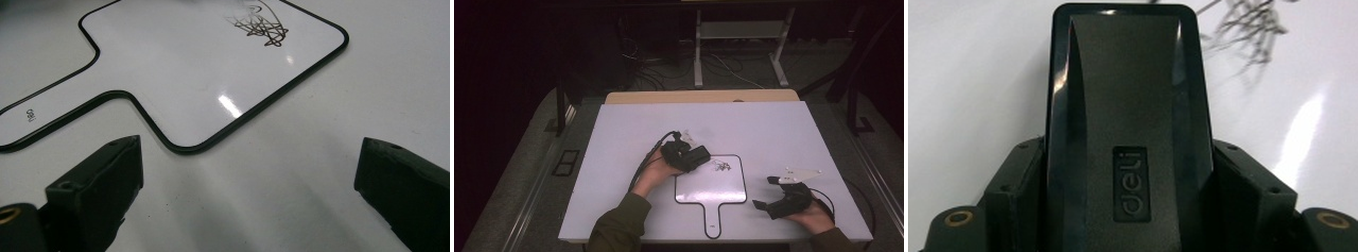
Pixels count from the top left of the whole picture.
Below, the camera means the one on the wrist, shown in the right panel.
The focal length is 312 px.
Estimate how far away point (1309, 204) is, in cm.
11.3
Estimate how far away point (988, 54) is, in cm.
14.1
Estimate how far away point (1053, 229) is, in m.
0.074
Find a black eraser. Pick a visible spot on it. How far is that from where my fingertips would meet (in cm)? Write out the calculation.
Where the fingertips would meet: pixel (1124, 162), depth ≈ 11.4 cm
Black eraser: pixel (1129, 163), depth ≈ 7.9 cm
Forward = object depth − fingertip depth = 7.9 − 11.4 = -3.5 cm
Right of the fingertips ≈ -0.2 cm
Down from the fingertips ≈ -0.2 cm
Total distance = √(forward² + right² + down²) = √((-3.5)² + (-0.2)² + (-0.2)²) = 3.5 cm
